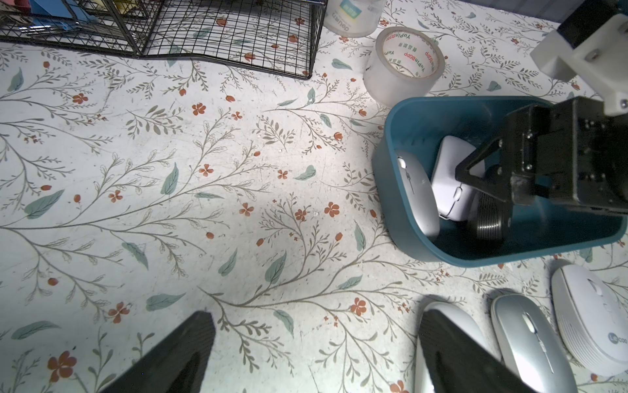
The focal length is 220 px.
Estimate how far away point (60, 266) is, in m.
0.193
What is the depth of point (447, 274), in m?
0.240
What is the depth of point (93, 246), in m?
0.202
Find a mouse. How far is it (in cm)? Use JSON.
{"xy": [417, 187], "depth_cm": 22.2}
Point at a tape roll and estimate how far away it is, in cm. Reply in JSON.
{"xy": [409, 62], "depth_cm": 33.0}
